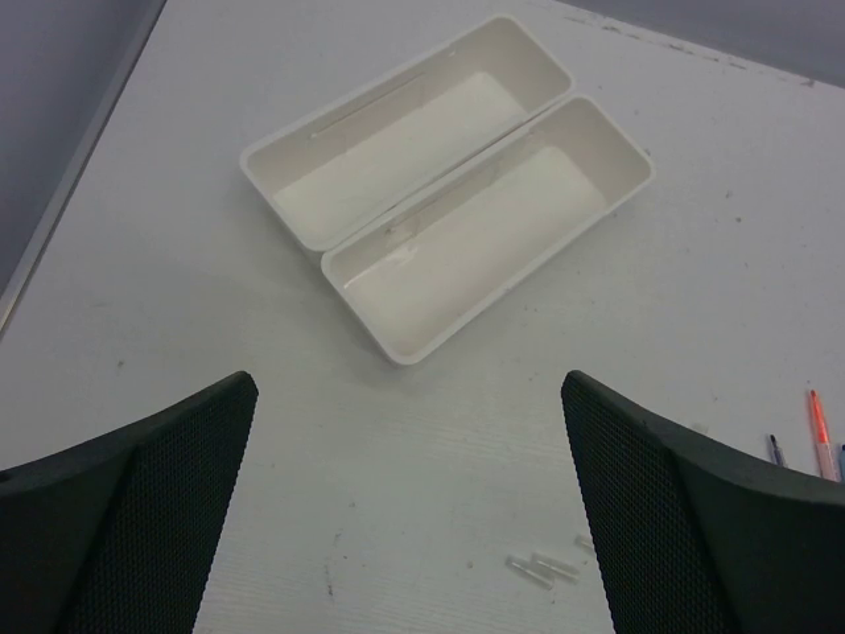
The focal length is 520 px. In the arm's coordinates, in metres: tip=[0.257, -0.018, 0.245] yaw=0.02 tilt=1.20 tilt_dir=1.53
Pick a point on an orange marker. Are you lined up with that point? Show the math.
Orange marker: at (820, 425)
Where the gripper would land if lowered straight down: (366, 467)
Gap right in the image ≈ 0.380 m
Gap up in the image ≈ 0.035 m
Image right, in the arm's axes = (cos(yaw), sin(yaw)) = (cos(0.02), sin(0.02)) = (1.000, 0.020)
Image up, in the arm's axes = (-sin(yaw), cos(yaw)) = (-0.020, 1.000)
Move = gap right · image right + gap up · image up = 0.380 · (1.000, 0.020) + 0.035 · (-0.020, 1.000) = (0.379, 0.043) m
Target = tip + move = (0.257, -0.018) + (0.379, 0.043) = (0.636, 0.025) m
Distance to move = √(0.379² + 0.043²) = 0.381 m
Lined up (within 0.02 m)? 0.381 ≥ 0.02, so no
